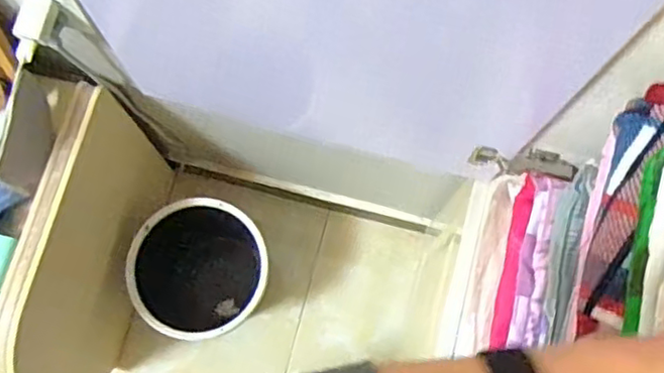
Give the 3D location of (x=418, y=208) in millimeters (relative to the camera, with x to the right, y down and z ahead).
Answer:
(184, 46, 1383)

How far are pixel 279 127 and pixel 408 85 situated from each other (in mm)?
273

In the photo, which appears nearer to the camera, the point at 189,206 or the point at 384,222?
the point at 189,206

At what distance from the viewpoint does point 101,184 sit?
999mm

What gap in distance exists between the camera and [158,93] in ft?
3.467

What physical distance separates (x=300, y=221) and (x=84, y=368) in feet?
1.632

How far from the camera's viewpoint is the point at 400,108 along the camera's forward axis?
1.315 m

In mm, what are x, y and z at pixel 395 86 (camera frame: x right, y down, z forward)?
(126, -200, 1297)

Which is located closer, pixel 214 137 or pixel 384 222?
pixel 214 137

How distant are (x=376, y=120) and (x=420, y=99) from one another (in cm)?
9.7

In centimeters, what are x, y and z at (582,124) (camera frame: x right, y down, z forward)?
(31.8, -7.9, 82.2)

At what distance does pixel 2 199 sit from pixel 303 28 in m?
0.592

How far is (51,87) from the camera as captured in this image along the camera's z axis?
94.9cm

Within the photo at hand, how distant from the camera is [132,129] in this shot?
1.061m

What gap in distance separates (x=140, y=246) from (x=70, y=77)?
33.8 cm

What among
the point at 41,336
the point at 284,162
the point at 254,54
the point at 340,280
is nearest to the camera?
the point at 41,336

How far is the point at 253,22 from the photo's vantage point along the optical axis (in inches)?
44.94

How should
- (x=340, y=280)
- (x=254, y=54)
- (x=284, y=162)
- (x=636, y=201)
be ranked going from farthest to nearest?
(x=340, y=280) → (x=284, y=162) → (x=254, y=54) → (x=636, y=201)

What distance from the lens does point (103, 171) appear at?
994mm

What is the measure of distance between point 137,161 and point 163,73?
0.157 metres

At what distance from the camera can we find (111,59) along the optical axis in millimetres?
923

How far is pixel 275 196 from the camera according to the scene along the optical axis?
1323 mm

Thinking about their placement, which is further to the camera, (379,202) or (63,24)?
(379,202)
